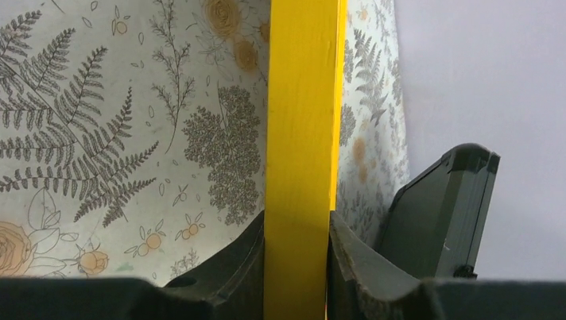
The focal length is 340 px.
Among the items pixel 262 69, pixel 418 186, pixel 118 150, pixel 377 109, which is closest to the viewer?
pixel 118 150

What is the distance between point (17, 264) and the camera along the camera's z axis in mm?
205

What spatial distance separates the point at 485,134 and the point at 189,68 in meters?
0.505

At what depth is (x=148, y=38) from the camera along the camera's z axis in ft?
0.830

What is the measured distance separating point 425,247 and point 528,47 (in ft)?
1.106

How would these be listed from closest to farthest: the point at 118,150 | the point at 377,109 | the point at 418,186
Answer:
the point at 118,150, the point at 418,186, the point at 377,109

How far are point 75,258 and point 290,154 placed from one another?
200 mm

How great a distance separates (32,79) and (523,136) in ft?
2.029

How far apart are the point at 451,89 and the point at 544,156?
0.180m

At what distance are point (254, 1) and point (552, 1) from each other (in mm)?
396

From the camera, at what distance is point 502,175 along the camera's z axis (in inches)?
22.78

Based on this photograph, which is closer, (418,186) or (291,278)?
(291,278)

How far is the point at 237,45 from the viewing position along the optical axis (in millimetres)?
316

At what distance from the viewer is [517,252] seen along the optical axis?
2.046 ft

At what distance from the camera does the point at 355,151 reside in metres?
0.505

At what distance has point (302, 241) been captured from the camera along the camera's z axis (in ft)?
0.338

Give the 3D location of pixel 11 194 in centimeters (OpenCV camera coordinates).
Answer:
(-15.4, 2.0, 20.0)

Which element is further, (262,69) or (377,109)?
(377,109)

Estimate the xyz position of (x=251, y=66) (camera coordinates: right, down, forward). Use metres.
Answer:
(-0.029, -0.089, 0.332)

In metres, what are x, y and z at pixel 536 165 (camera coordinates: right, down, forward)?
(0.413, 0.009, 0.535)

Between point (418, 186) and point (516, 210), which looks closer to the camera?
point (418, 186)

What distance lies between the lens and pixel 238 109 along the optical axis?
1.062 feet

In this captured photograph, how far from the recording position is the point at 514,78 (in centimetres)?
50.0
